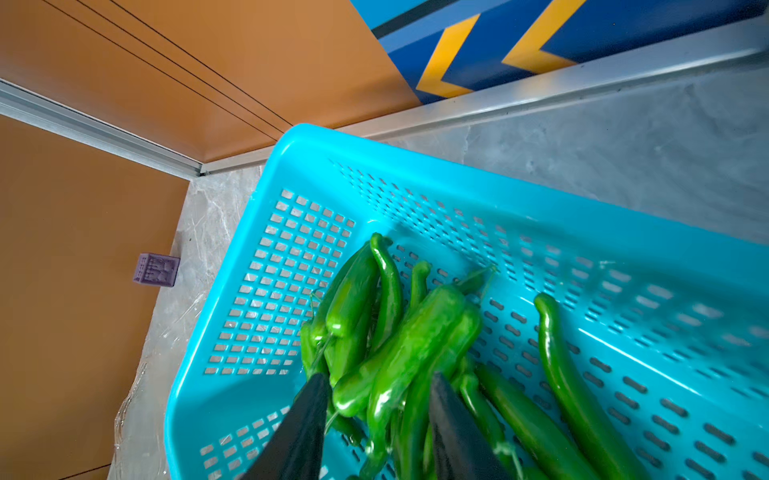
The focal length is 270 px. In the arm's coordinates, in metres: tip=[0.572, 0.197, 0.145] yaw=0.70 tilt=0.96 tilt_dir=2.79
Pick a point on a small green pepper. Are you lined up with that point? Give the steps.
Small green pepper: at (551, 449)
Spot straight below the gripper: (462, 365)
Offset right in the image ≈ 0.041 m
Offset up in the image ≈ -0.032 m
Image right, in the arm's axes = (cos(yaw), sin(yaw)) = (cos(0.70), sin(0.70)) = (0.765, 0.644)
Image up, in the arm's axes = (-sin(yaw), cos(yaw)) = (-0.644, 0.765)
Move = offset right · image right + offset up · image up = 0.041 · (0.765, 0.644) + (-0.032) · (-0.644, 0.765) = (0.052, 0.002) m
New position = tip + move = (0.572, 0.197) + (0.052, 0.002) = (0.624, 0.199) m
Distance to move = √(0.052² + 0.002²) = 0.052 m
Lined up (within 0.02 m)? 0.052 ≥ 0.02, so no
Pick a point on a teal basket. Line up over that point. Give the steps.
Teal basket: at (661, 287)
Spot straight below the gripper: (462, 365)
Offset right in the image ≈ 0.084 m
Offset up in the image ≈ 0.031 m
Image right, in the arm's axes = (cos(yaw), sin(yaw)) = (cos(0.70), sin(0.70)) = (0.765, 0.644)
Image up, in the arm's axes = (-sin(yaw), cos(yaw)) = (-0.644, 0.765)
Move = offset right · image right + offset up · image up = 0.084 · (0.765, 0.644) + 0.031 · (-0.644, 0.765) = (0.044, 0.078) m
New position = tip + move = (0.572, 0.197) + (0.044, 0.078) = (0.616, 0.275) m
Distance to move = √(0.044² + 0.078²) = 0.090 m
Lined up already (within 0.02 m)? 0.090 ≥ 0.02, so no
